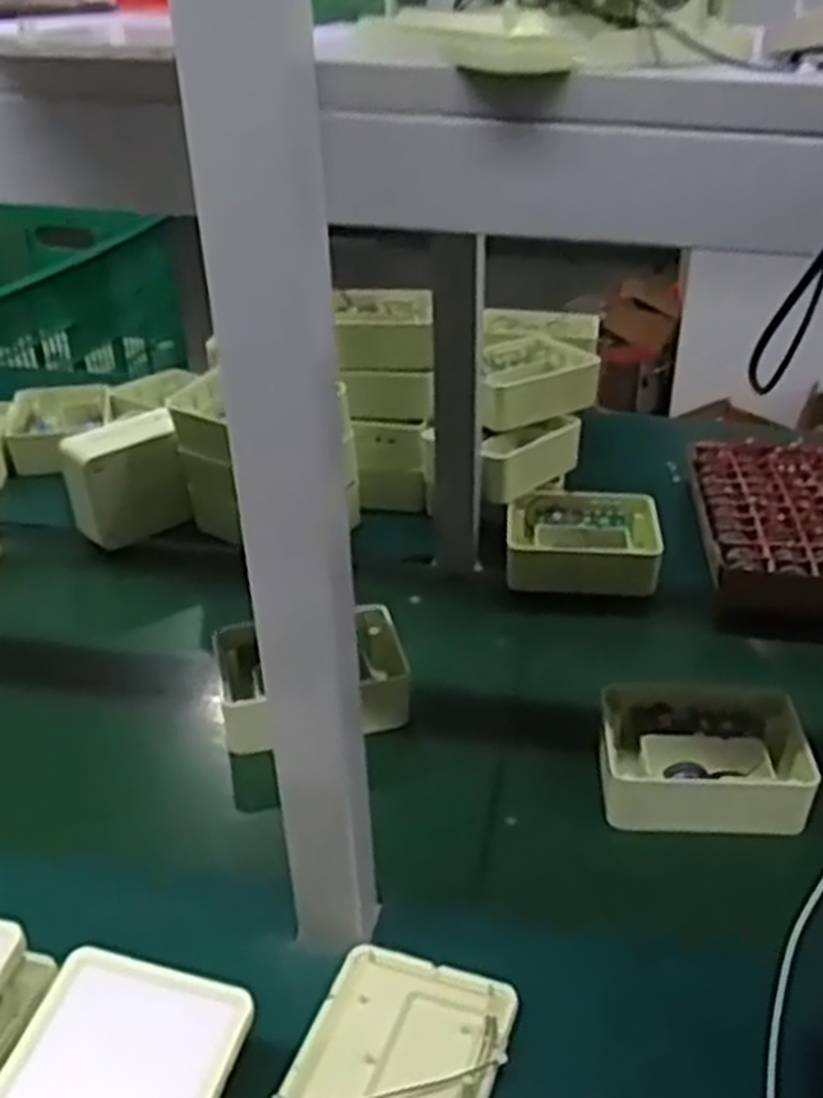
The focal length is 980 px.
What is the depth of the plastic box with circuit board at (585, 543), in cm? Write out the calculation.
Endpoints: (505, 539), (664, 547)
Actual size ≈ 15.2 cm
Size in pixels = √((664 − 505)² + (547 − 539)²) = 159 px
Depth = focal length × actual size ÷ size in pixels = 980 × 15.2 ÷ 159 = 93.7 cm
